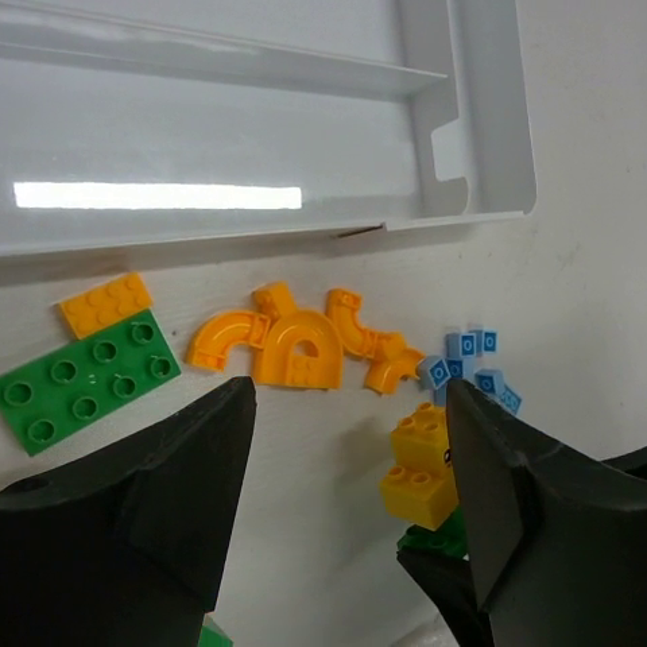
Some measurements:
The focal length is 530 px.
[request] which way to slide the yellow brick at <119, 299> so it lines up with the gripper, left or right in the photo?
1) right
2) left
[reply] 1
[request] Please say which way the green brick at <49, 398> must be moved horizontally for it to be centred in this photo.
1) right
2) left
[reply] 1
[request] On screen, must the yellow brick at <119, 299> move down or up to reach the green brick at <49, 398>?
1) down
2) up
[reply] 1
